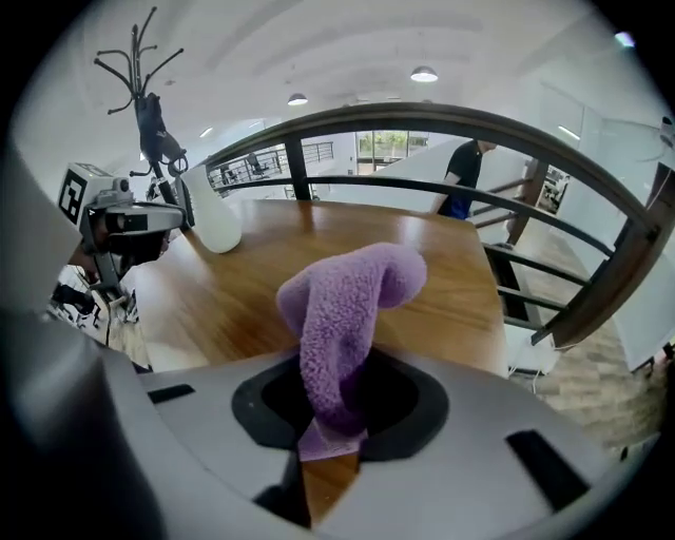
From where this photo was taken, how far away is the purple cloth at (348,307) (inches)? approx. 3.1 in
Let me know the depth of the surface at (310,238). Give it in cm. approx. 34.2 cm
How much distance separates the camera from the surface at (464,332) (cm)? approx. 15.6 cm
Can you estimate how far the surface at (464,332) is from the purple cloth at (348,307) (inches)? approx. 7.0 in
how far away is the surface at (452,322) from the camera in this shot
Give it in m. approx. 0.170 m
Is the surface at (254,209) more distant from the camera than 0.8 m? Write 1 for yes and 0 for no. 0
